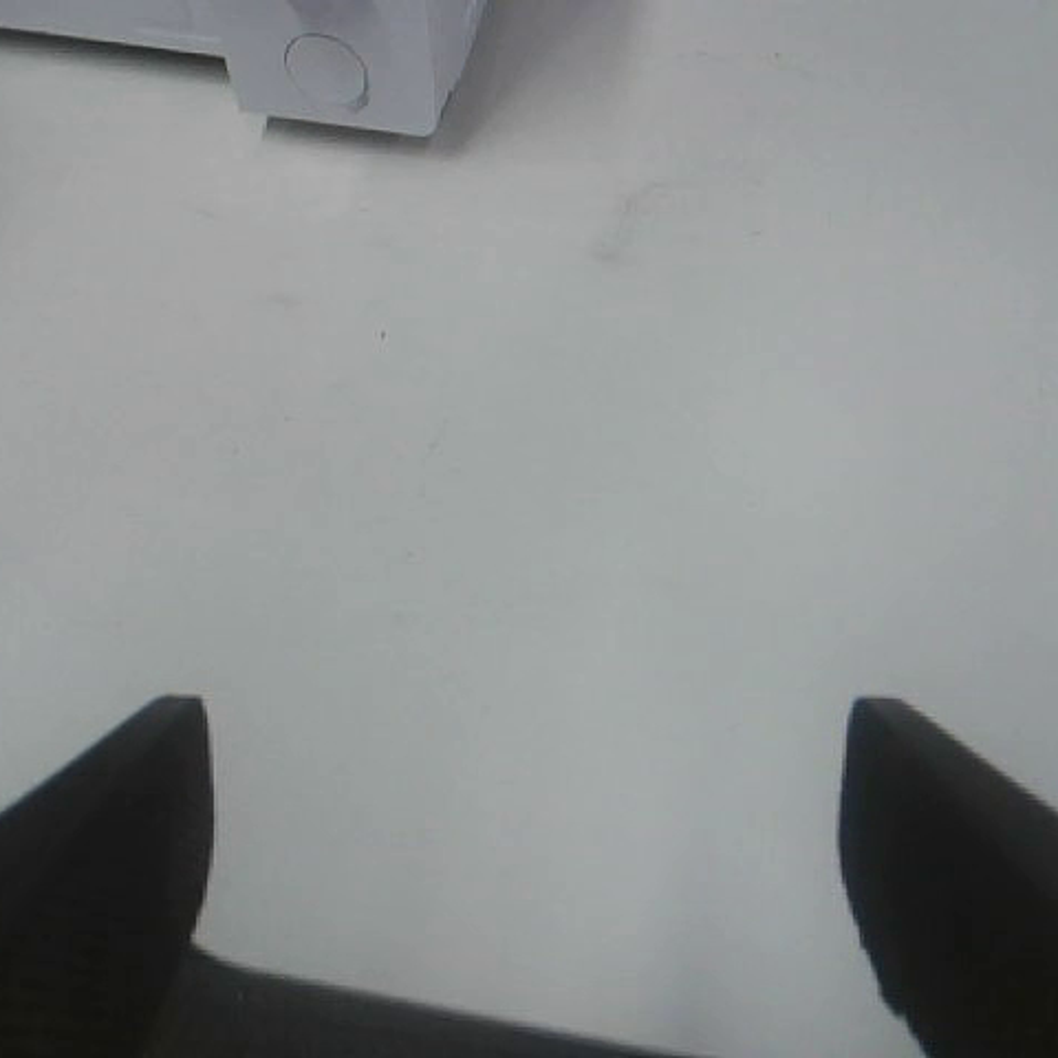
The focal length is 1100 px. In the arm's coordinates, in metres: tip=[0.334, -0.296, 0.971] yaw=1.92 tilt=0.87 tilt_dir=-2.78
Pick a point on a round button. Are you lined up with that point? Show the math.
Round button: at (327, 71)
Going straight down, the gripper lands at: (523, 981)
Offset right in the image ≈ -0.083 m
Offset up in the image ≈ 0.355 m
Image right, in the arm's axes = (cos(yaw), sin(yaw)) = (cos(1.92), sin(1.92)) = (-0.342, 0.940)
Image up, in the arm's axes = (-sin(yaw), cos(yaw)) = (-0.940, -0.342)
Move = offset right * image right + offset up * image up = -0.083 * (-0.342, 0.940) + 0.355 * (-0.940, -0.342) = (-0.305, -0.199) m
Target = tip + move = (0.334, -0.296) + (-0.305, -0.199) = (0.029, -0.495) m
Distance to move = sqrt((-0.305)^2 + (-0.199)^2) = 0.364 m
Lined up (within 0.02 m)? 0.364 >= 0.02, so no
